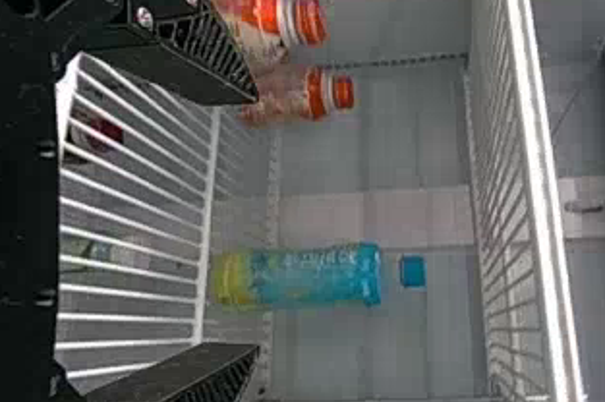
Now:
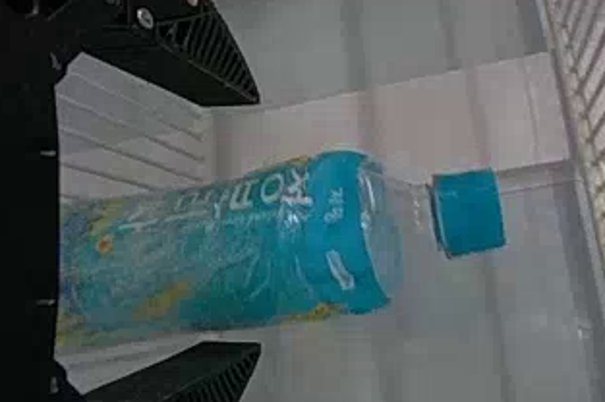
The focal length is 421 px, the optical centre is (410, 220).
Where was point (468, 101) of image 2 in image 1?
[425, 205]
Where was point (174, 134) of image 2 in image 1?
[259, 204]
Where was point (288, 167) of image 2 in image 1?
[348, 246]
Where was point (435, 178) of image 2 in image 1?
[402, 257]
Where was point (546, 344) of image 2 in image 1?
[452, 340]
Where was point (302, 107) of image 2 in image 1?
[332, 196]
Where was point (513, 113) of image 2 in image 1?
[447, 215]
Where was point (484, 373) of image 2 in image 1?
[418, 353]
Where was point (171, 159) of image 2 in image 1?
[255, 219]
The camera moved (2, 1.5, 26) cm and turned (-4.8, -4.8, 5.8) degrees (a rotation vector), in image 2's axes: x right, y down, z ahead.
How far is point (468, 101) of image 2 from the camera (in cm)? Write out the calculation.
Same point in image 1: (425, 205)
Lens distortion: small
Corrected for the turn = (425, 205) rotated by (4.8, 4.8, -5.8) degrees = (457, 166)
Parallax in y = 166 - 101 = 65 px
Pixels from centre = 166 - 220 = -54 px
Depth = (focal length · move down - pixels from centre · move ahead) / parallax = (421 · 1.5 - (-54) · 26) / 65 = (631.5 - (-1404)) / 65 = 2035.5 / 65 = 31.3 cm
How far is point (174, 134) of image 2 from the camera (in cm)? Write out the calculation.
Same point in image 1: (259, 204)
Lens distortion: small
Corrected for the turn = (259, 204) rotated by (4.8, 4.8, -5.8) degrees = (294, 183)
Parallax in x = 294 - 174 = 120 px
Pixels from centre = 294 - 410 = -116 px
Depth = (focal length · move right - pixels from centre · move ahead) / parallax = (421 · 2 - (-116) · 26) / 120 = (842 - (-3016)) / 120 = 3858 / 120 = 32.1 cm
